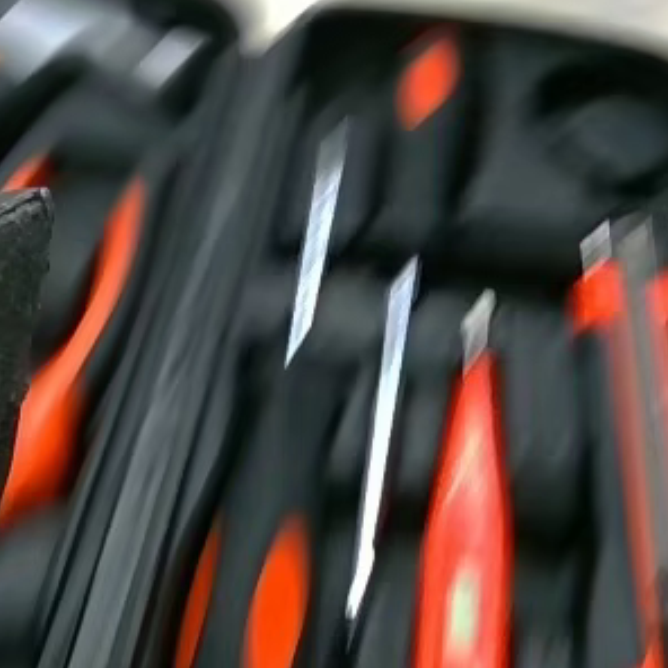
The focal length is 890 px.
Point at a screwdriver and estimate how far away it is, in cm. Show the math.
Pixel: (463, 614)
Edges: (427, 524), (511, 527)
Span in the image = √((511 − 427)² + (527 − 524)²) = 84 px
Actual span ≈ 1.7 cm
Distance = focal length × actual span ÷ span in the image = 890 × 1.7 ÷ 84 = 18.0 cm
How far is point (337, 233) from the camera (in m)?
0.225
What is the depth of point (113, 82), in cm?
24.7
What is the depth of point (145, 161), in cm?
23.1
